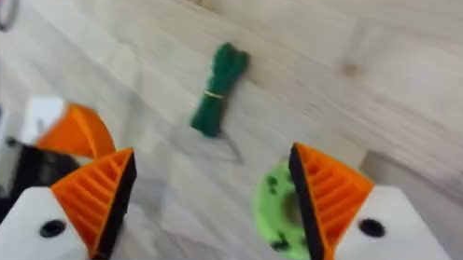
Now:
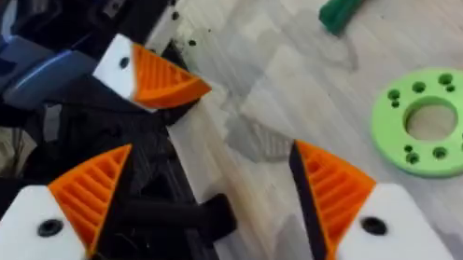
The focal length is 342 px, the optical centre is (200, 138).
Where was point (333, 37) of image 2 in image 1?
[212, 138]
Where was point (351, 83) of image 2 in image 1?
[242, 179]
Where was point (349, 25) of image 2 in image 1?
[221, 124]
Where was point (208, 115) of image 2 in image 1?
[136, 237]
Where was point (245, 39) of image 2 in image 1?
[143, 155]
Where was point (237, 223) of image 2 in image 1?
out of view
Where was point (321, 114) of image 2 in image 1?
[229, 215]
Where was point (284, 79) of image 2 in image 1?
[187, 187]
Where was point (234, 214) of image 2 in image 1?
out of view
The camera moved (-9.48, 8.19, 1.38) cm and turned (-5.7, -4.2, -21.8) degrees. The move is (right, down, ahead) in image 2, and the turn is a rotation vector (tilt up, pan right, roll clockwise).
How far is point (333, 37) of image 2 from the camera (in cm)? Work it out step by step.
Same point in image 1: (212, 138)
Lens distortion: small
Corrected for the turn = (212, 138) rotated by (5.7, 4.2, 21.8) degrees = (242, 114)
Parallax in x = 242 - 333 = -91 px
Pixels from centre = 242 - 200 = 42 px
Depth = (focal length * move right - pixels from centre * move ahead) / parallax = (342 * (-9.48) - 42 * 1.38) / (-91) = (-3242.16 - 57.96) / (-91) = -3300.12 / (-91) = 36.3 cm
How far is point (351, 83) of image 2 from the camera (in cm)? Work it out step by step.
Same point in image 1: (242, 179)
Lens distortion: small
Corrected for the turn = (242, 179) rotated by (5.7, 4.2, 21.8) degrees = (255, 163)
Parallax in x = 255 - 351 = -96 px
Pixels from centre = 255 - 200 = 55 px
Depth = (focal length * move right - pixels from centre * move ahead) / parallax = (342 * (-9.48) - 55 * 1.38) / (-96) = (-3242.16 - 75.9) / (-96) = -3318.06 / (-96) = 34.6 cm
